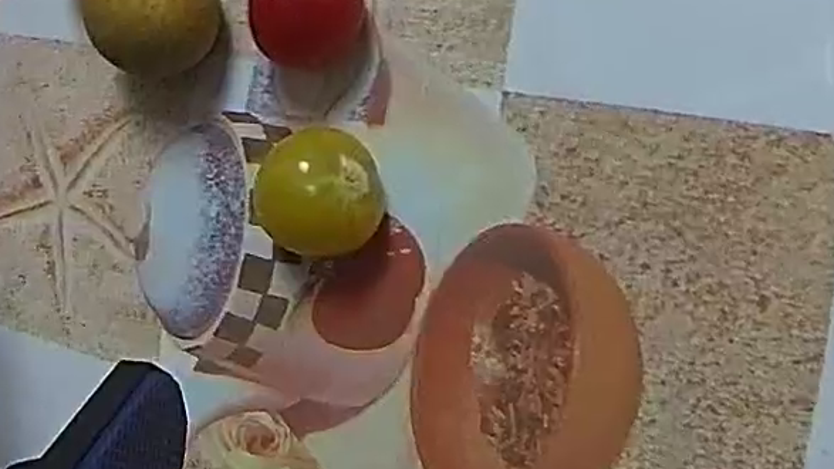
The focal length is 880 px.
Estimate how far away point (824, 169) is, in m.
0.14
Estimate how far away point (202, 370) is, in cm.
15.8
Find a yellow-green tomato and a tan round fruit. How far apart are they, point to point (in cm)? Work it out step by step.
Yellow-green tomato: at (320, 201), depth ≈ 13.9 cm
Tan round fruit: at (154, 2), depth ≈ 14.3 cm
Gap across the image ≈ 4.7 cm
Depth gap = 14.3 - 13.9 = 0.4 cm
Distance = sqrt(gap across the image^2 + depth gap^2) = sqrt(4.7^2 + 0.4^2) = 4.7 cm
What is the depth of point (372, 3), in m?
0.16
